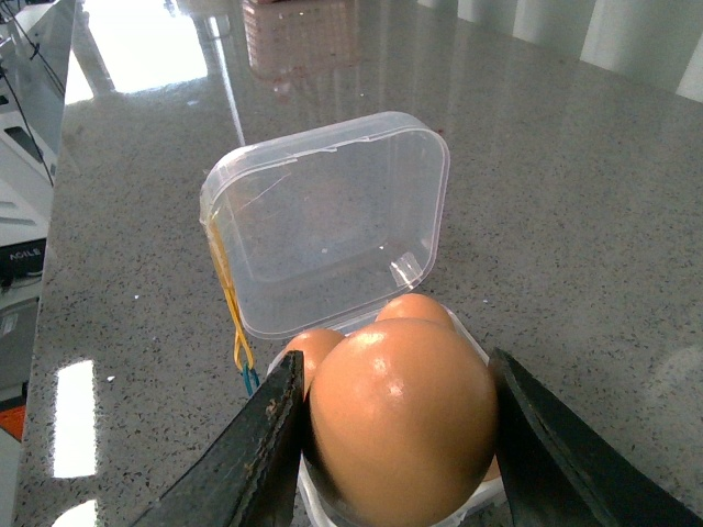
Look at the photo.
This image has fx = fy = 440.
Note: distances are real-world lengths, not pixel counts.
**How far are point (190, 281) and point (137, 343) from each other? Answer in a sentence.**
The segment joining point (190, 281) and point (137, 343) has a length of 0.059 m.

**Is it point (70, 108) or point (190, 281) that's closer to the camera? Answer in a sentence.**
From the camera's viewpoint, the closer of point (70, 108) and point (190, 281) is point (190, 281).

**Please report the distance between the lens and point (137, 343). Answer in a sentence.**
In camera coordinates, point (137, 343) has a depth of 0.279 m.

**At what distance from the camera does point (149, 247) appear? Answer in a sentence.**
In camera coordinates, point (149, 247) has a depth of 0.352 m.

